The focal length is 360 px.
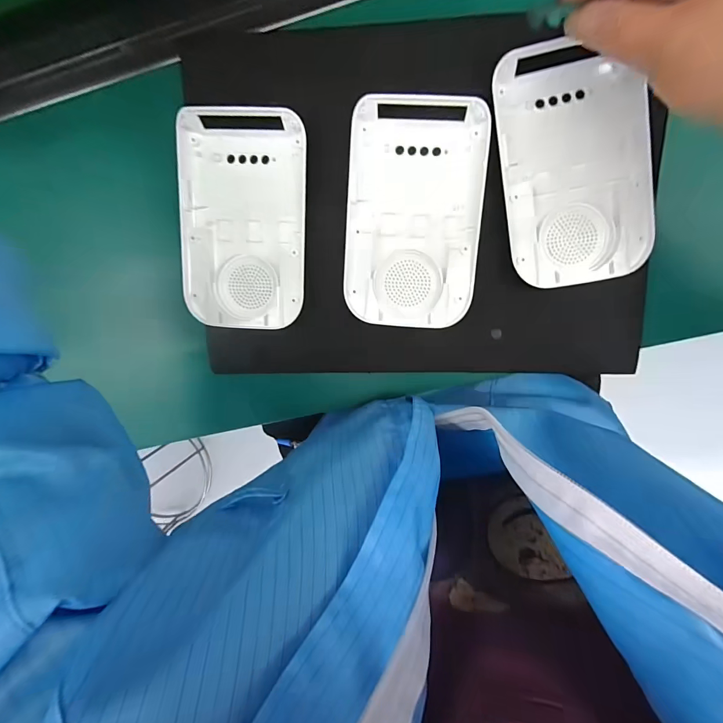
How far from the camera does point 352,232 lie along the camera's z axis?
10.65 inches

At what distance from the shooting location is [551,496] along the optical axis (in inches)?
5.71

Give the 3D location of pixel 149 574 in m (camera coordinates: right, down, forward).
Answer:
(-0.088, 0.089, 0.157)

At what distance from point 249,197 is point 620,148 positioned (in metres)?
0.273

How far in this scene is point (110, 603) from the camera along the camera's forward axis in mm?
143

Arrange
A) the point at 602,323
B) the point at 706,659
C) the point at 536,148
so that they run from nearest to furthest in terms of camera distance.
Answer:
the point at 706,659, the point at 536,148, the point at 602,323

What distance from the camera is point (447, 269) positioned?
10.70 inches

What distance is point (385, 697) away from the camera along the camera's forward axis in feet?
0.426

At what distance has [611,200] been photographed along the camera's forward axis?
25.3 cm

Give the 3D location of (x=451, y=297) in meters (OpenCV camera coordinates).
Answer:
(0.069, -0.050, 0.273)

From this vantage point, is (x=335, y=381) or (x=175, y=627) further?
(x=335, y=381)

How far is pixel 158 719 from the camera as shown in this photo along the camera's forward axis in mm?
120

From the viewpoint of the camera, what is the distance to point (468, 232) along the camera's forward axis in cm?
26.3

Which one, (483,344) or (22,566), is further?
(483,344)

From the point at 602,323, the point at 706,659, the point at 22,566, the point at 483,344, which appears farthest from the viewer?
the point at 483,344

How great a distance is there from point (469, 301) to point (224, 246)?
0.198 metres

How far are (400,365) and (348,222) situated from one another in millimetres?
157

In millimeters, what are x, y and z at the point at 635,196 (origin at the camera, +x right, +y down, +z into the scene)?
(192, -115, 246)

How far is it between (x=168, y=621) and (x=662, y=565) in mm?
177

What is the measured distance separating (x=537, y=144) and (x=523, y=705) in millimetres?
320

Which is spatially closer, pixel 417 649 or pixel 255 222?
pixel 417 649

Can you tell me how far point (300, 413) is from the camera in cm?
33.0

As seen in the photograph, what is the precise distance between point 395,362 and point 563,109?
241mm
